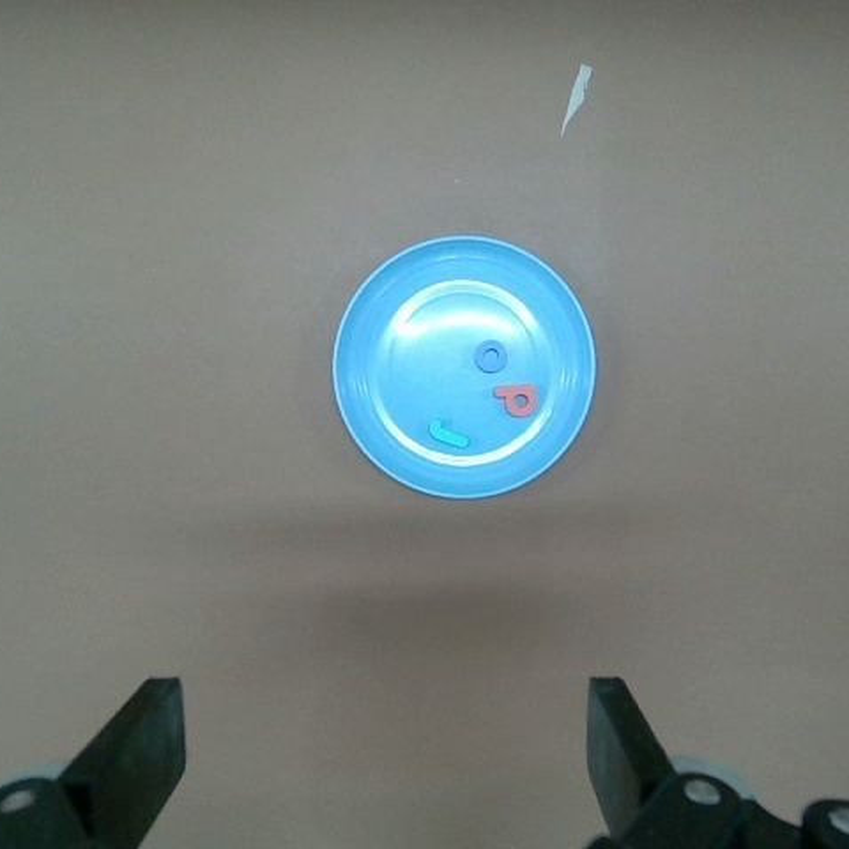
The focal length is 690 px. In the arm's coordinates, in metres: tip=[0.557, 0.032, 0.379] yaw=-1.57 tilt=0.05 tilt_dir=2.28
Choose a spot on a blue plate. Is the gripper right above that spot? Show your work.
Blue plate: at (464, 361)
Going straight down, the gripper lands at: (436, 453)
Gap right in the image ≈ 0.022 m
Gap up in the image ≈ 0.072 m
Image right, in the arm's axes = (cos(yaw), sin(yaw)) = (cos(-1.57), sin(-1.57)) = (0.001, -1.000)
Image up, in the arm's axes = (-sin(yaw), cos(yaw)) = (1.000, 0.001)
Move = gap right · image right + gap up · image up = 0.022 · (0.001, -1.000) + 0.072 · (1.000, 0.001) = (0.072, -0.022) m
New position = tip + move = (0.557, 0.032) + (0.072, -0.022) = (0.629, 0.010) m
Length of the move = √(0.072² + (-0.022)²) = 0.075 m
Lined up (within 0.02 m)? 0.075 ≥ 0.02, so no
